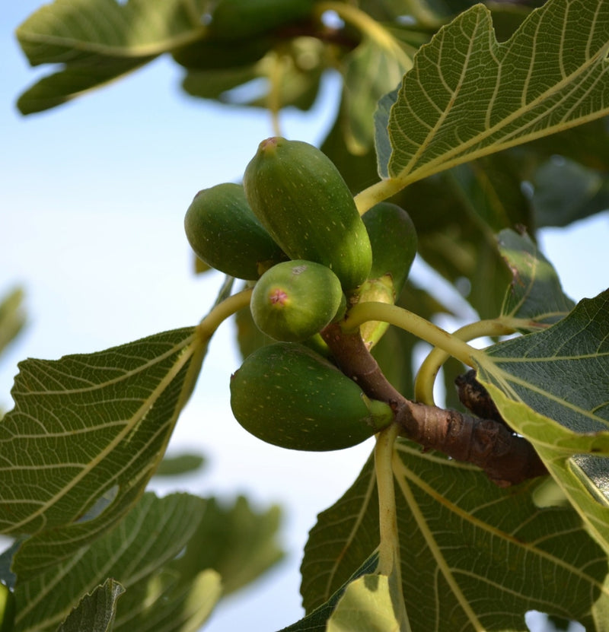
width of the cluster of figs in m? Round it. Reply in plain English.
I'd estimate 0.06m.

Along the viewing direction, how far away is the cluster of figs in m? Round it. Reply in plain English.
About 0.37m.

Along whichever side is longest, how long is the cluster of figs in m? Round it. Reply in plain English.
That's around 0.10m.

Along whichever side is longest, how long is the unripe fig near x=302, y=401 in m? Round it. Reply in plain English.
I'd say 0.05m.

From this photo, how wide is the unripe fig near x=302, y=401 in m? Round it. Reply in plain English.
That'd be about 0.03m.

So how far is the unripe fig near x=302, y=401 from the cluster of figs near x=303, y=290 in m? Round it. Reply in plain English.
Approximately 0.04m.

